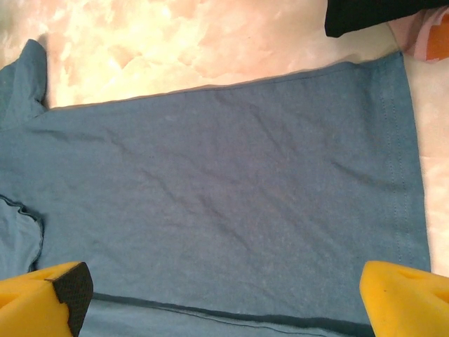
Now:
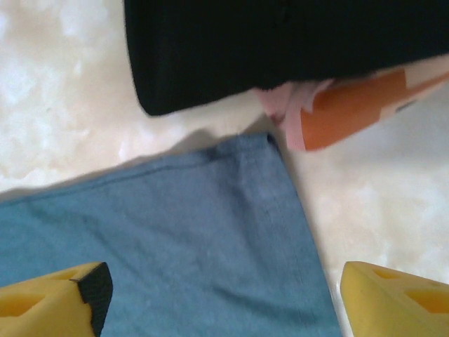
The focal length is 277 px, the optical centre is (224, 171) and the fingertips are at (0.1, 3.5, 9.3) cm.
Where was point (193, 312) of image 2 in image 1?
[310, 179]
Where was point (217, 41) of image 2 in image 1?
out of view
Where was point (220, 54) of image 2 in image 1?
out of view
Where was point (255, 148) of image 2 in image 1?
[387, 61]
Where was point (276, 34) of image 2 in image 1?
out of view
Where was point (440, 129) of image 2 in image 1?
out of view
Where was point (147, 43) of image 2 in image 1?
out of view
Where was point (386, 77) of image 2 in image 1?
out of view
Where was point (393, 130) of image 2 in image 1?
out of view
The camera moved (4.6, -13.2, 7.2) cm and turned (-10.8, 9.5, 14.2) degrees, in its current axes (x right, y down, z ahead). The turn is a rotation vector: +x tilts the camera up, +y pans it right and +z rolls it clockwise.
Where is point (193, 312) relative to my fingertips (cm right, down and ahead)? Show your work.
Same point in image 1: (310, 179)
Lens distortion: small
With the camera's turn undone = (310, 179) rotated by (10.8, -9.5, -14.2) degrees = (256, 112)
Shift in y = 112 − 312 = -200 px
Pixels from centre = 112 − 171 = -59 px
Depth = (focal length × move down − pixels from centre × move ahead) ÷ shift = (277 × (-13.2) − (-59) × 7.2) ÷ (-200) = (-3656.4 − (-424.8)) ÷ (-200) = -3231.6 ÷ (-200) = 16.2 cm
Right of the camera = (x − centre x) × depth ÷ focal length = (193 − 224) × 16.2 ÷ 277 = -1.8 cm
Down from the camera = (y − centre y) × depth ÷ focal length = (312 − 171) × 16.2 ÷ 277 = 8.2 cm
From the fingertips = (right, down, depth) − fingertips = (-1.8, 8.2, 16.2) − (0.1, 3.5, 9.3) = (-1.9, 4.7, 6.9) cm
Between the fingers? no
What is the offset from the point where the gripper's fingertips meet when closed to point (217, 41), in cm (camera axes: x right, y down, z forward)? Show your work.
Same point in image 1: out of view, so can't triangulate
Estimated depth ≈ 8.8 cm
Right of the camera = (x − centre x) × depth ÷ focal length = (217 − 224) × 8.8 ÷ 277 = -0.2 cm
Down from the camera = (y − centre y) × depth ÷ focal length = (41 − 171) × 8.8 ÷ 277 = -4.1 cm
From the fingertips = (right, down, depth) − fingertips = (-0.2, -4.1, 8.8) − (0.1, 3.5, 9.3) = (-0.3, -7.6, -0.5) cm
Between the fingers? no
